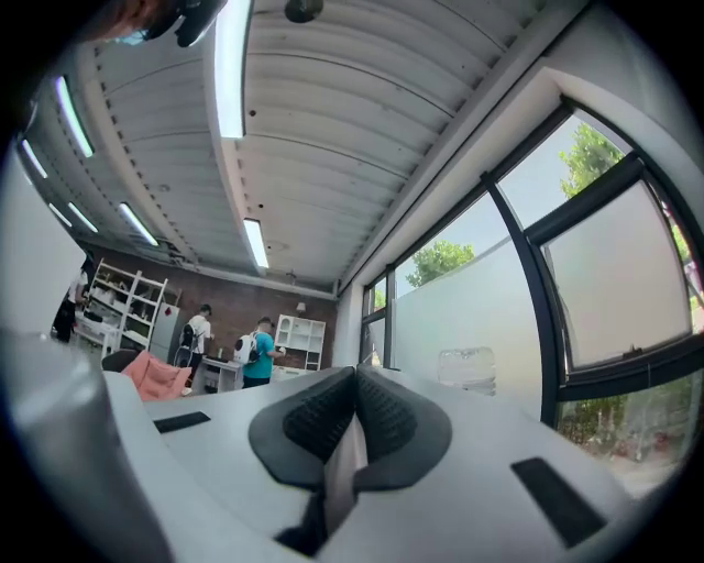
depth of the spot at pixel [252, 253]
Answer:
Somewhere near 293.9 centimetres.
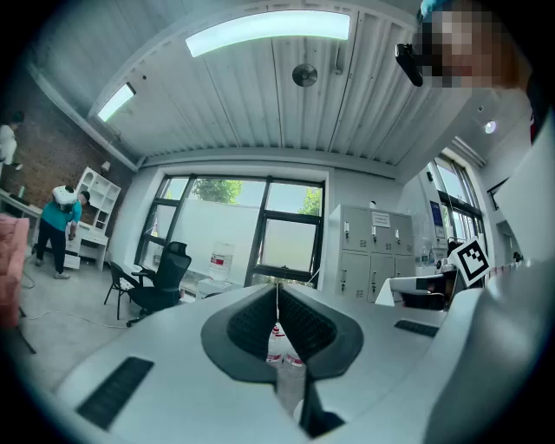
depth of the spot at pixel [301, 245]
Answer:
Somewhere near 214.1 centimetres.
